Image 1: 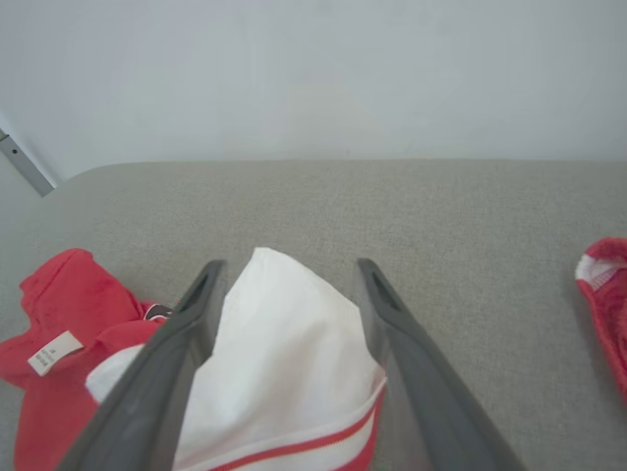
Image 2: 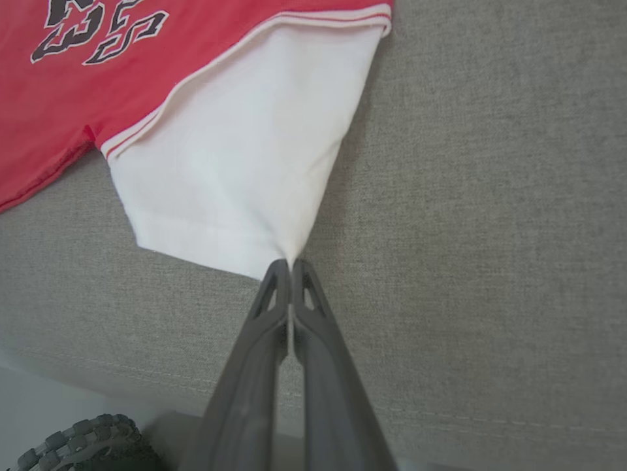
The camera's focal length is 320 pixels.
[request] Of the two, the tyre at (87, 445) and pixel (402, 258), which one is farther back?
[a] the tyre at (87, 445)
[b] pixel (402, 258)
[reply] [a]
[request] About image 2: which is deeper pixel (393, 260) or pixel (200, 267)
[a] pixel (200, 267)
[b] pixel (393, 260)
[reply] [a]
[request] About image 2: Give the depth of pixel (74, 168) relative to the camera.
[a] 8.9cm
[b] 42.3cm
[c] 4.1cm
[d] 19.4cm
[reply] [d]
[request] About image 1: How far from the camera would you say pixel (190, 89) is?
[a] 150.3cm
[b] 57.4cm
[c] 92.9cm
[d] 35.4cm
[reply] [b]
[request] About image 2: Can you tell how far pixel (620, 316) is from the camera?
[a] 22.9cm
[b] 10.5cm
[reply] [b]
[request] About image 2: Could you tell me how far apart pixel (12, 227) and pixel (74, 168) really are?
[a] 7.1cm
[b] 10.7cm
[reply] [a]
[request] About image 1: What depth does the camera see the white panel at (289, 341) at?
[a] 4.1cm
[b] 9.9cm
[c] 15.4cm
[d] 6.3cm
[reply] [c]
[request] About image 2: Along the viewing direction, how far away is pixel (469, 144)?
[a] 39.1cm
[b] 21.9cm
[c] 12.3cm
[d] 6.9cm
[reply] [c]
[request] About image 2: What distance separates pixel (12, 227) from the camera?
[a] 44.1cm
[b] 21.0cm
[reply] [b]
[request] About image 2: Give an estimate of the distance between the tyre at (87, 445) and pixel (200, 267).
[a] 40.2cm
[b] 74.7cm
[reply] [a]
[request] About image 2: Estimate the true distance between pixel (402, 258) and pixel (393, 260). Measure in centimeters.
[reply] 0.4cm
